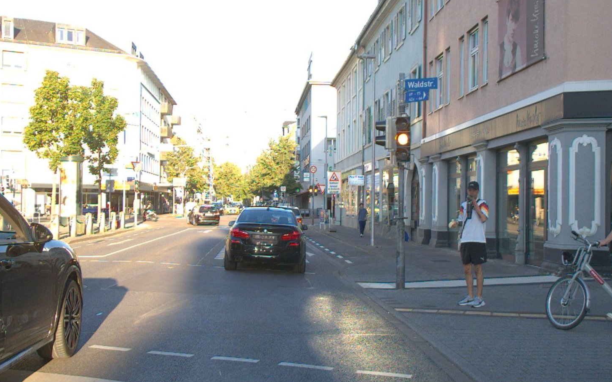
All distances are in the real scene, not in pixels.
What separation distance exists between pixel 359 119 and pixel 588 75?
30021 mm

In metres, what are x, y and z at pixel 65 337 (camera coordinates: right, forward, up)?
(-2.18, 6.08, -1.27)

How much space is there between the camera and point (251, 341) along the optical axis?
7342mm

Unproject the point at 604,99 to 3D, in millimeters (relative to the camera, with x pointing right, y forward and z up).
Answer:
(6233, 14488, 1813)

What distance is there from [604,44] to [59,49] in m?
63.0

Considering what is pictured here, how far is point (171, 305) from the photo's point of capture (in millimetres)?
9867

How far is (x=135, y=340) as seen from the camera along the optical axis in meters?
7.30

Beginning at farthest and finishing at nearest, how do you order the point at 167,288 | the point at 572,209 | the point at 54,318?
1. the point at 572,209
2. the point at 167,288
3. the point at 54,318

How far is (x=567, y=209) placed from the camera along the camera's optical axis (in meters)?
14.7

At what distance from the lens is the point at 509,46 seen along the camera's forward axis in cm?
1810

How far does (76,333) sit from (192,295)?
4.63m

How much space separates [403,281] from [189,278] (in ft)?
13.4

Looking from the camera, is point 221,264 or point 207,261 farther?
point 207,261

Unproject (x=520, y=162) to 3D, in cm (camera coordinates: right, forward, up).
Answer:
(607, 1955, 77)

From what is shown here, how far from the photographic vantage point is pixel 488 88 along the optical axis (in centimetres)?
1978

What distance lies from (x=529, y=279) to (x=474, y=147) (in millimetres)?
7479

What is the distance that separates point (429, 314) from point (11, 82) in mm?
65840

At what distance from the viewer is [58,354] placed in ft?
19.6

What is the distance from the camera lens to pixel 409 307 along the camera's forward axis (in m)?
10.3

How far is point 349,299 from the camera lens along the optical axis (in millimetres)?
11044

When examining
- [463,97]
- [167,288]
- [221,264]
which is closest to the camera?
[167,288]

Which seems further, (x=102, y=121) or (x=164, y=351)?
(x=102, y=121)
